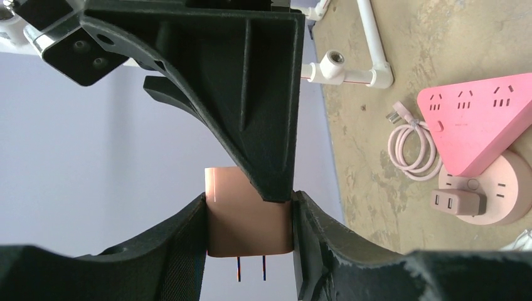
If pixels are streamed from the bottom row upward, does the pink triangular power strip at (x=477, y=112) arrive after the plug at (x=457, y=202)?
Answer:
yes
With respect to the plug at (x=457, y=202), does a leftward slide of the gripper in the camera image move it toward it or away from it?
Answer:
away from it
Which edge of the image, left or right, is the plug at (x=457, y=202) closer to than the gripper is?
Answer:
right
